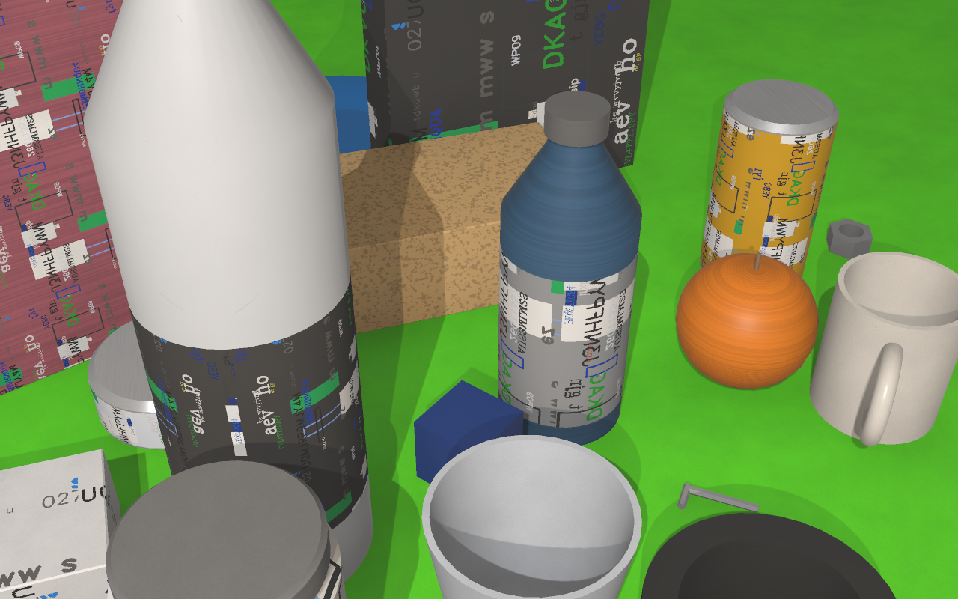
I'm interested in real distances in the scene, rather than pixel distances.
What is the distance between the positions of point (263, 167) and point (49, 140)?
0.244m

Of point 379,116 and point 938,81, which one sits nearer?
point 379,116

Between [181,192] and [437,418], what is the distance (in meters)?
0.216

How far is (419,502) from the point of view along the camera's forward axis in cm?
53.7

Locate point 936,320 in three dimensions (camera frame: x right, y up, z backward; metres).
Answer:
(0.249, -0.011, -0.578)

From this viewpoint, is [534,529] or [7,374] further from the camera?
[7,374]

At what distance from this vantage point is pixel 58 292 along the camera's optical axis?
23.20 inches

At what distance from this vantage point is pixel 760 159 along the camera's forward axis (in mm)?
614

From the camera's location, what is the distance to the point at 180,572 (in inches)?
13.46

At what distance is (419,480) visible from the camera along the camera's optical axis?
0.549 metres

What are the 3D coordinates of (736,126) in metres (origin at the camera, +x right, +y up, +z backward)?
(0.149, 0.101, -0.616)

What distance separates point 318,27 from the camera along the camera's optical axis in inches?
39.76

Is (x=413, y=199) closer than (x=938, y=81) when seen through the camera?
Yes

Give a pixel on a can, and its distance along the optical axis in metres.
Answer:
[769,171], 0.616 metres

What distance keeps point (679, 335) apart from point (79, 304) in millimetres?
340

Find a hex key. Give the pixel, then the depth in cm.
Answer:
(714, 497), 53.6 cm

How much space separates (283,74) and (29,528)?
0.250m

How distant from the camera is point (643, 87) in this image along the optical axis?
90.9 centimetres

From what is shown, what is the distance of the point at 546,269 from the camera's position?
1.640 feet
